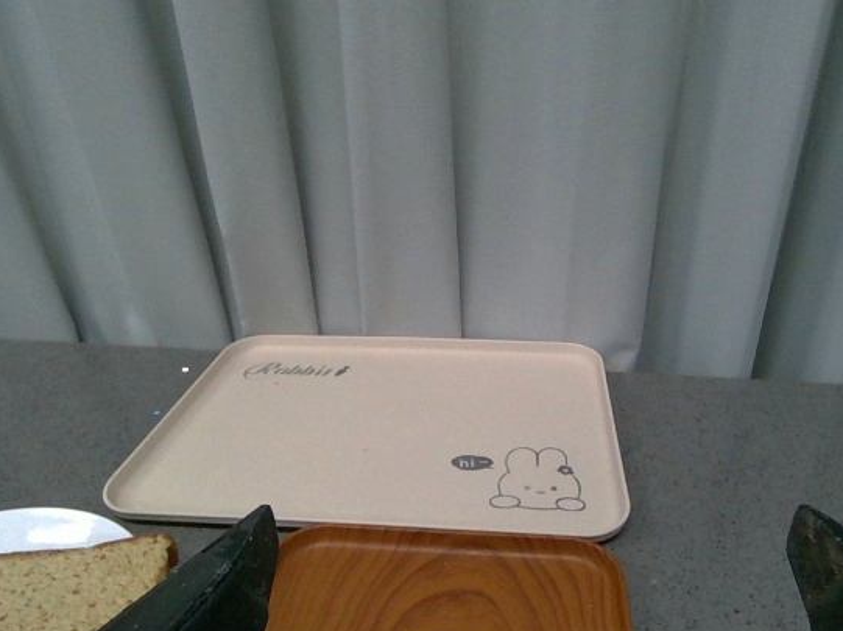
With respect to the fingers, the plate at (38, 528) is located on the left.
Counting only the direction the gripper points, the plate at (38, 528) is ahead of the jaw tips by 22.4 centimeters.
